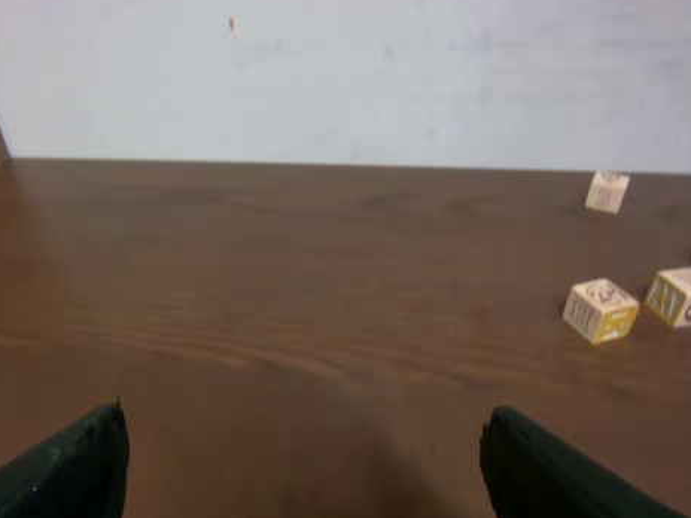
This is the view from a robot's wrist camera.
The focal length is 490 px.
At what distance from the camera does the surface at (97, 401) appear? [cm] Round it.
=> Somewhere near 30 cm.
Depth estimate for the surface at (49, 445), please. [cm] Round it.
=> Maybe 7 cm.
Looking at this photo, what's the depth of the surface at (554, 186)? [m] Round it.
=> 0.55 m from the camera.
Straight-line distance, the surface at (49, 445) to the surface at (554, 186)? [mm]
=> Just about 567 mm.
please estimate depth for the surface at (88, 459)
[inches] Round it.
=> Roughly 3 in from the viewpoint.
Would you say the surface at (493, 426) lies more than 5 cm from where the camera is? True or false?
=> true
